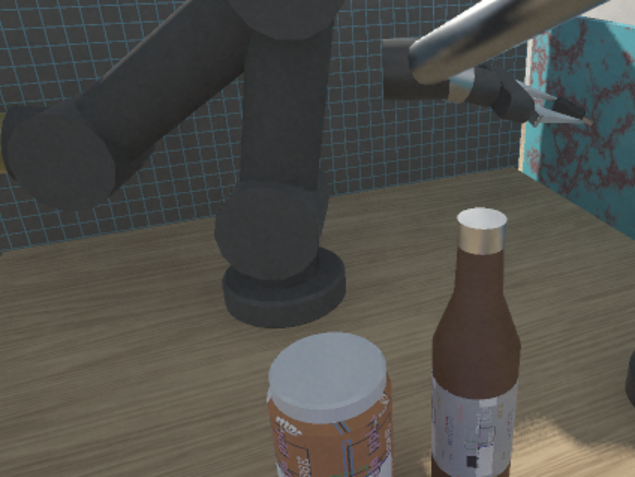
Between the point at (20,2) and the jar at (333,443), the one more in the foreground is the jar at (333,443).
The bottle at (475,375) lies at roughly 36 centimetres from the camera.
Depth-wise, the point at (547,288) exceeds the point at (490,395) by 31 centimetres.
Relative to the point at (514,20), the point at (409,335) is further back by 10 centimetres.
